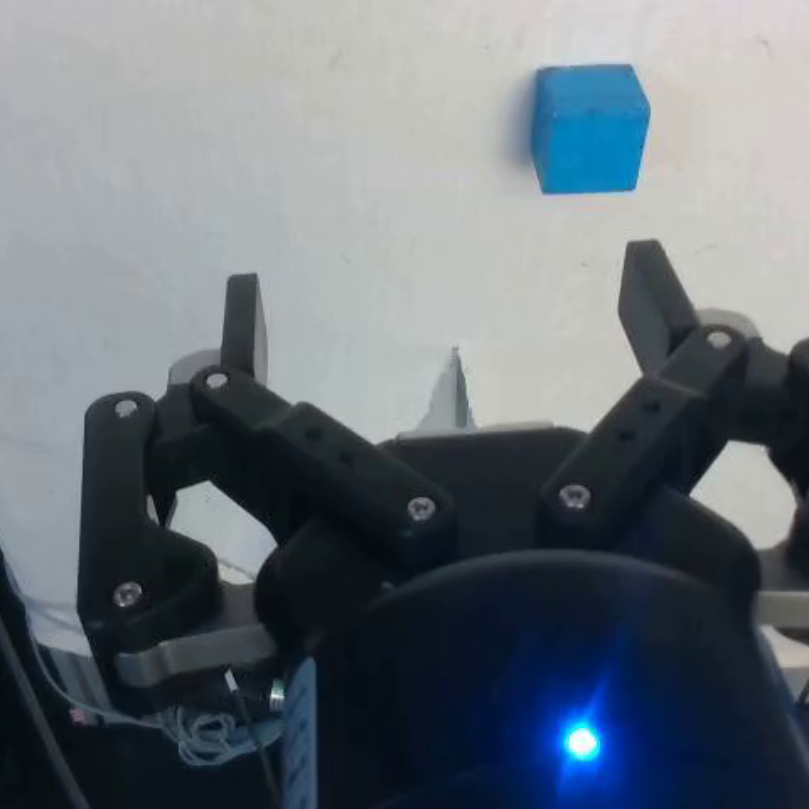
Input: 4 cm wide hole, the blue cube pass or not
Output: No.
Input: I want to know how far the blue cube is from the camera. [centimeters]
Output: 52.7
